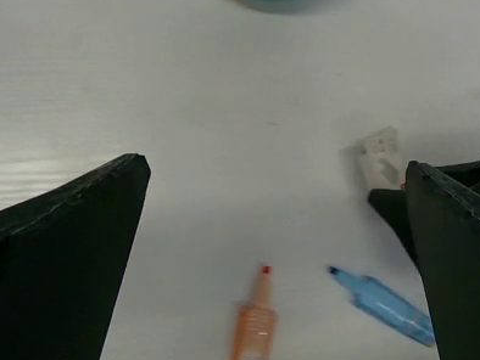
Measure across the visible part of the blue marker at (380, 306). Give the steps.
Real size ≈ 2.4 cm
Opposite edges: (375, 316), (391, 290)
Apparent size = √((391 - 375)² + (316 - 290)²) = 31 px
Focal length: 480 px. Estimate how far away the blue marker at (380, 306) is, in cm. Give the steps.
Depth = focal length · real size / apparent size = 480 · 2.4 / 31 = 37.2 cm
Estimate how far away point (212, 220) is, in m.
0.359
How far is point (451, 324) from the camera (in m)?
0.106
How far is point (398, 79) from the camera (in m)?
0.442
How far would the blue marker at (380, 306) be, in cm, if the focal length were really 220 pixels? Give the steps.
Depth = focal length · real size / apparent size = 220 · 2.4 / 31 = 17.0 cm
